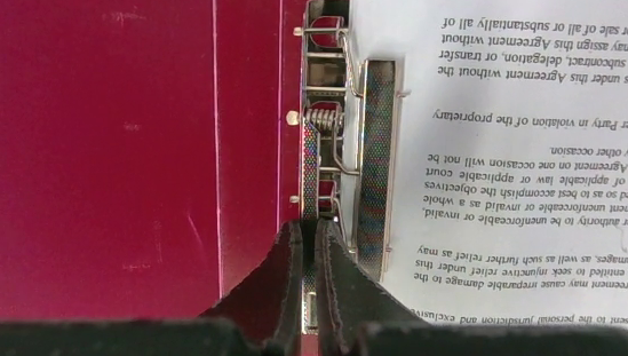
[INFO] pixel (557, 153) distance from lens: 15 centimetres
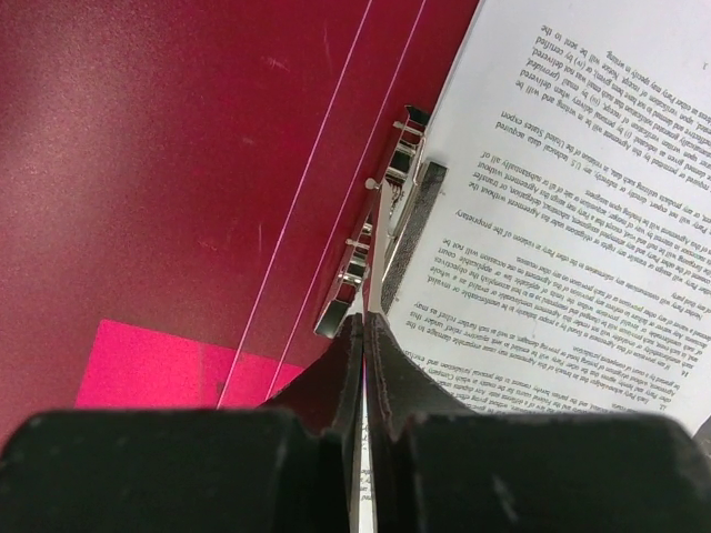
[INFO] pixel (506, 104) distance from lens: 19 centimetres
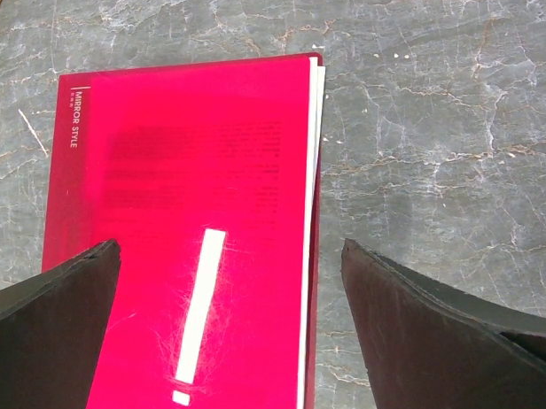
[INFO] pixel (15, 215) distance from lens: 36 centimetres
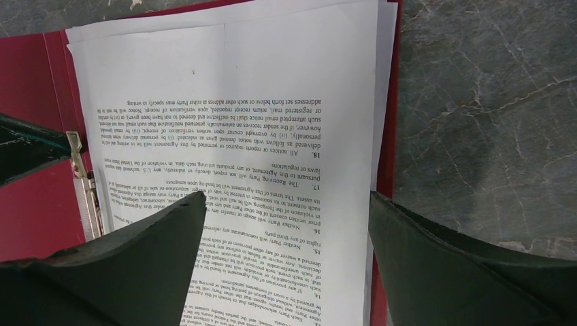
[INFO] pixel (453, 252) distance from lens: 7 centimetres
